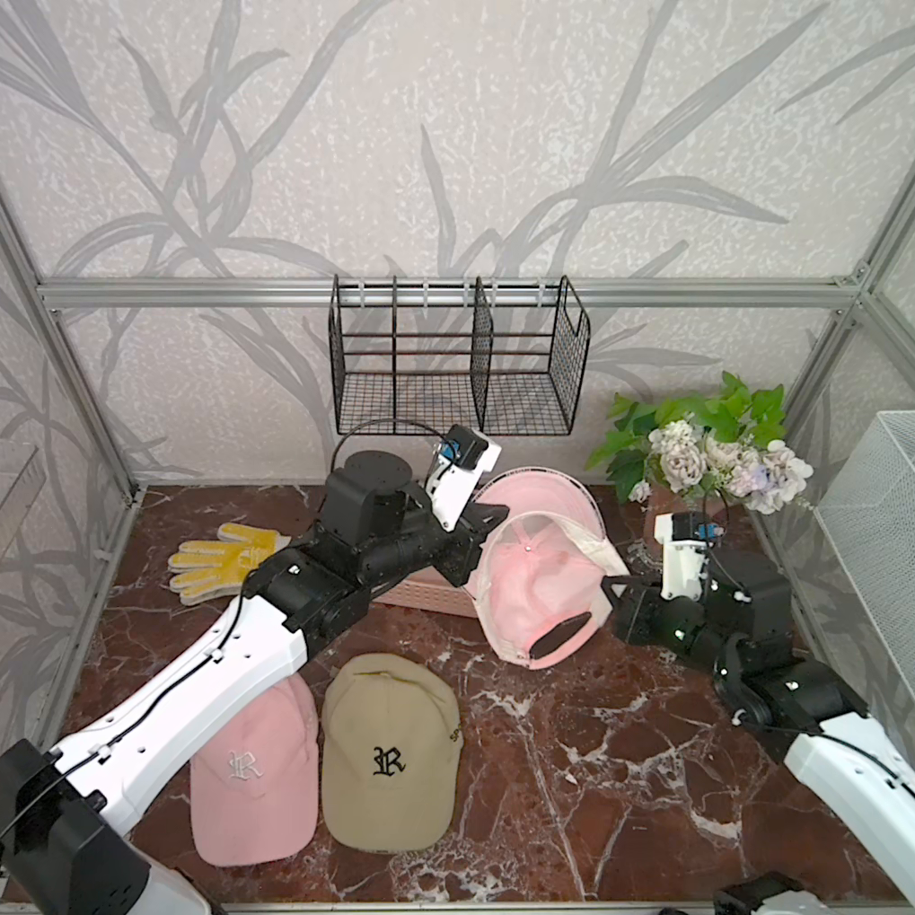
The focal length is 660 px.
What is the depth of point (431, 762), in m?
0.863
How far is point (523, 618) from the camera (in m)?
0.849
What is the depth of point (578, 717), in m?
0.944
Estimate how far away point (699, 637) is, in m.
0.637
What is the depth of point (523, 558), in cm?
86.1
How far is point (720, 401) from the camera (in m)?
0.884
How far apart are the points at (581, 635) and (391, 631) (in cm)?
32.9
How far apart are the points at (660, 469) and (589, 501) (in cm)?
25.2
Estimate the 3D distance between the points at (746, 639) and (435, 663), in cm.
50.5
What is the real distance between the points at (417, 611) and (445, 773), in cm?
26.2
